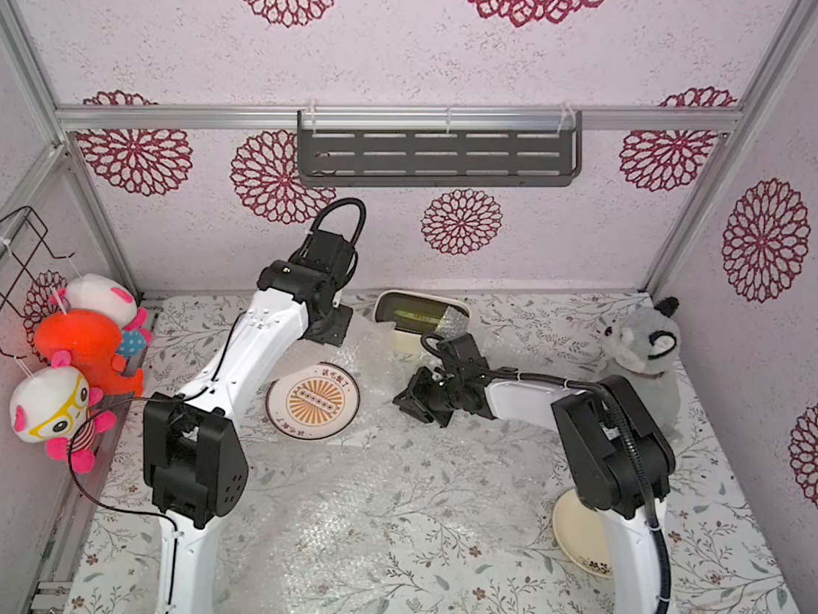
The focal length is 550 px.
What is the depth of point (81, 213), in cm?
106.8
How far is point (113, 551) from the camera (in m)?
0.876
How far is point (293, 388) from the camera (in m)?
1.063
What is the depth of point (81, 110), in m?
0.943
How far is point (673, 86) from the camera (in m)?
0.932
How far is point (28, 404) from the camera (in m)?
0.804
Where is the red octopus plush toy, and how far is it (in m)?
(65, 330), 0.908 m
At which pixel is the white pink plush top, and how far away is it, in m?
(92, 291), 0.959 m
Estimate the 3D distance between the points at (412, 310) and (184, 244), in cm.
51.0
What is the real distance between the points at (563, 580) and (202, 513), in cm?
58.4
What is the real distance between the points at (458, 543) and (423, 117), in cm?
71.5
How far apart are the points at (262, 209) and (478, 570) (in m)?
0.785
